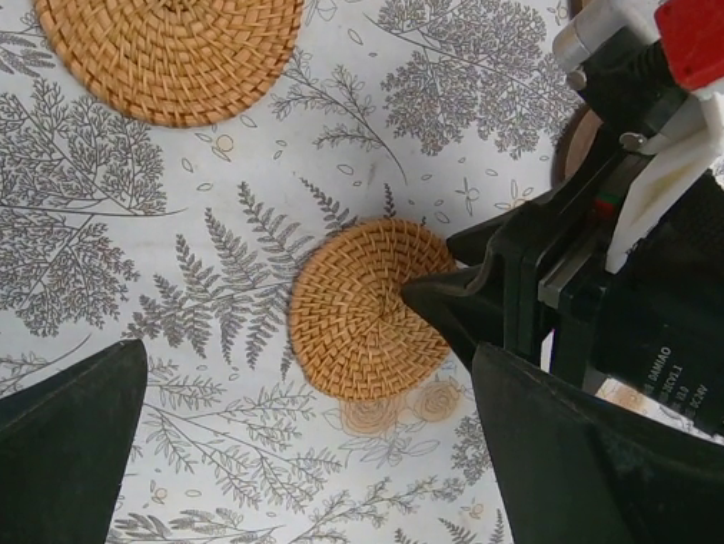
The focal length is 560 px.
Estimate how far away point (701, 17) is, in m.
0.108
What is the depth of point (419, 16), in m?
0.260
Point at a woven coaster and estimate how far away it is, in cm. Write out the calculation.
Position in the image: (175, 29)
Edge pixels: (46, 32), (296, 32)
Apparent size = 296 - 46 = 250 px
Actual size ≈ 10.0 cm
Depth = focal length · actual size / apparent size = 560 · 10.0 / 250 = 22.4 cm
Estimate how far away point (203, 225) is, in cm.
25.7
